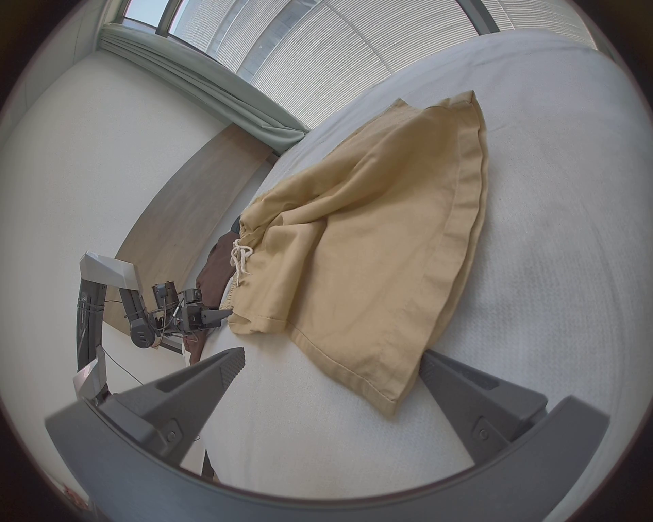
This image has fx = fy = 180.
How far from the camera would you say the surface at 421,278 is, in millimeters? 99 millimeters
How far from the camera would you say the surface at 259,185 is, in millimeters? 1116 millimeters
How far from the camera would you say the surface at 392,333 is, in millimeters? 94 millimeters
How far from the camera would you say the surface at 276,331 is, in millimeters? 162 millimeters
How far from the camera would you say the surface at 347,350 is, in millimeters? 110 millimeters
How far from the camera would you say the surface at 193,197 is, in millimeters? 819 millimeters
